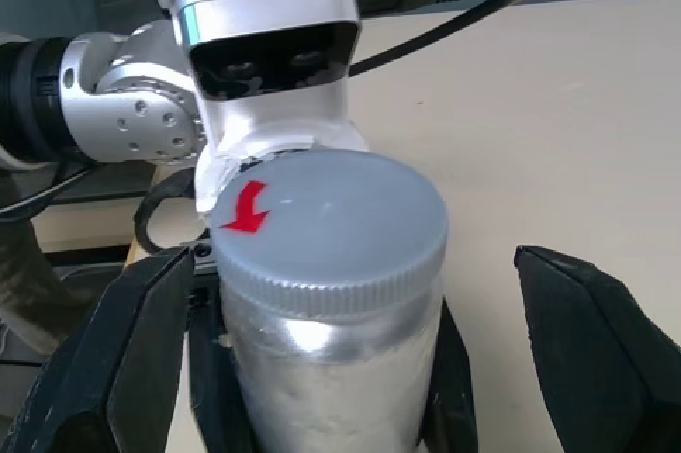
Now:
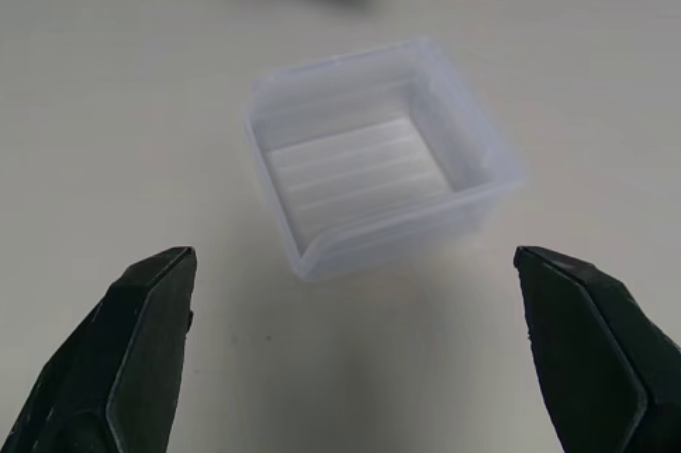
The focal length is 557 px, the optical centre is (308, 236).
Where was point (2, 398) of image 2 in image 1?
out of view
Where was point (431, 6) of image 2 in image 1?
hidden
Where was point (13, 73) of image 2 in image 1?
hidden
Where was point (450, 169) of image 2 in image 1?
out of view
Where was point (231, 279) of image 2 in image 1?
out of view
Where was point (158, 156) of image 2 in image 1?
out of view
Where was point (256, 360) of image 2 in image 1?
out of view
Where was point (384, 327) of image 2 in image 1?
out of view
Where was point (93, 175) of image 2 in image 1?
out of view
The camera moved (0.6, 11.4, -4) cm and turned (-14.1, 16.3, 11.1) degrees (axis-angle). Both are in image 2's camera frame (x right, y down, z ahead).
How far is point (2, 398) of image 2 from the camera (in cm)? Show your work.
Match in image 1: out of view, so can't triangulate
Depth by eye ≈ 20.9 cm
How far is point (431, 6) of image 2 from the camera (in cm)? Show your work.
Match in image 1: hidden, so can't triangulate
Depth by eye ≈ 35.5 cm
